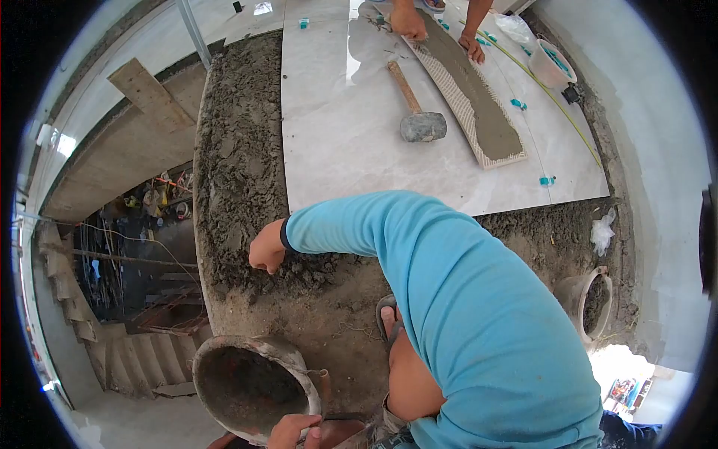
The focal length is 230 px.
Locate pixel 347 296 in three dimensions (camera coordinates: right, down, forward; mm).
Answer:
(-44, 135, 554)

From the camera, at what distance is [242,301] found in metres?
0.529

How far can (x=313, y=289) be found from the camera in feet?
1.803

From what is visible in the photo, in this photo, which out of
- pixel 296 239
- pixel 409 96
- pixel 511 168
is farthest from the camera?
pixel 511 168

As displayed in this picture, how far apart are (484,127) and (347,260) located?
531 millimetres

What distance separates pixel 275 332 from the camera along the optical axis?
534 mm

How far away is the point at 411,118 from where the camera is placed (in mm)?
461

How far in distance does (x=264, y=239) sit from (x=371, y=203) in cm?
22.8

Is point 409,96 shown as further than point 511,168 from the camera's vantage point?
No

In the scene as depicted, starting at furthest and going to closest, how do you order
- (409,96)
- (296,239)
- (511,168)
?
(511,168)
(409,96)
(296,239)

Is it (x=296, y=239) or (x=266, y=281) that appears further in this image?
(x=266, y=281)

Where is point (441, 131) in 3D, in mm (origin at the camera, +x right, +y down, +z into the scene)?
(180, -259, 476)

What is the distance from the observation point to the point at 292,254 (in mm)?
531

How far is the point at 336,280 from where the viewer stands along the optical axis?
1.802ft

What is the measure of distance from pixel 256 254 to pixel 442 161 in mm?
484

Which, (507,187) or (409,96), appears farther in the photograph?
(507,187)

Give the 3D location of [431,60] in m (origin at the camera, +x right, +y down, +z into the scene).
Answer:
(0.203, -0.558, 0.525)

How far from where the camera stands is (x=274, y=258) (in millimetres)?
412

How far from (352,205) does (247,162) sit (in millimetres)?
382

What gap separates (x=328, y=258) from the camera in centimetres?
53.9

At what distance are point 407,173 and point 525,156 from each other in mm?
418

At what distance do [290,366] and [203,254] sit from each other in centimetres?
40.3

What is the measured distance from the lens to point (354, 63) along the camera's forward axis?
0.518m
